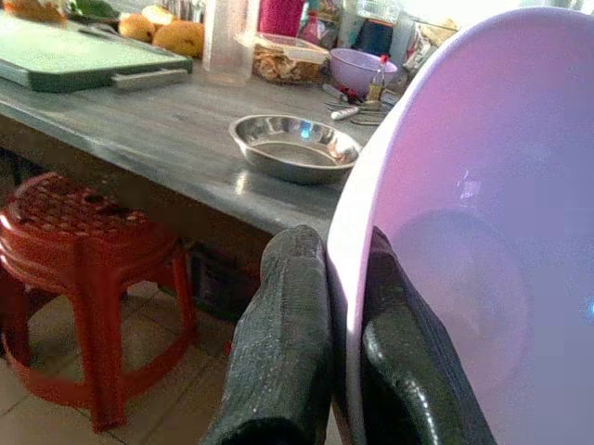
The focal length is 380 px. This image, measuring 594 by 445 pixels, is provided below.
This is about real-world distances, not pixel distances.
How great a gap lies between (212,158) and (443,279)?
0.953ft

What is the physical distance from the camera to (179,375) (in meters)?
0.932

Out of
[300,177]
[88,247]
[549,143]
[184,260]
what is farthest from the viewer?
[184,260]

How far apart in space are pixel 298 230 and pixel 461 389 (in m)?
0.047

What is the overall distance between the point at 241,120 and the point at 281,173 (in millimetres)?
89

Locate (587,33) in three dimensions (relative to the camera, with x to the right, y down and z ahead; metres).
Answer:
(0.072, -0.045, 0.092)

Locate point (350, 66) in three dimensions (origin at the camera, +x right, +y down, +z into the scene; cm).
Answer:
(10.5, -29.4, 72.0)

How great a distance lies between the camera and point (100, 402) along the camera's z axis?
780 millimetres

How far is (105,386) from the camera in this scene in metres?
0.761

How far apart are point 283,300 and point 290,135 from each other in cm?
38.2

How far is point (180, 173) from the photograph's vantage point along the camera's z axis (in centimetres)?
34.2

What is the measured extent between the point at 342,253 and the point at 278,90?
645 millimetres

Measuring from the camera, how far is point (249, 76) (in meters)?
0.643

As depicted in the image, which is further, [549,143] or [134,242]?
[134,242]

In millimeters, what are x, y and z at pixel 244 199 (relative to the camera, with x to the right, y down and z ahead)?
(-44, -17, 327)

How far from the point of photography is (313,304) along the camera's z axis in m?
0.063

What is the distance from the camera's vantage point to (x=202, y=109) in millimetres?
504

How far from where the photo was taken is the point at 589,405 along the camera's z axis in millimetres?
141

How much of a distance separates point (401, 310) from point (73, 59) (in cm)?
59.7

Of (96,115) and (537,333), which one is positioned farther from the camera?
(96,115)

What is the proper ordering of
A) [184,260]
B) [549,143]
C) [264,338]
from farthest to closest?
1. [184,260]
2. [549,143]
3. [264,338]

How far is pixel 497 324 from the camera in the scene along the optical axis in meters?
0.150

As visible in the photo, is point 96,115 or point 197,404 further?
point 197,404
